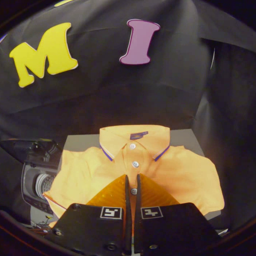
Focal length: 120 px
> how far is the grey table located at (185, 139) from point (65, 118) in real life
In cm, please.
~63.6 cm
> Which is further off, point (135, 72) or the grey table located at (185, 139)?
point (135, 72)
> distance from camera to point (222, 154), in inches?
~16.6 in
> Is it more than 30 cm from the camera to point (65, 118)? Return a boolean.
true
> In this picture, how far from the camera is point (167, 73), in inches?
~18.2 in
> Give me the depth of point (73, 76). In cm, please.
~44.1 cm
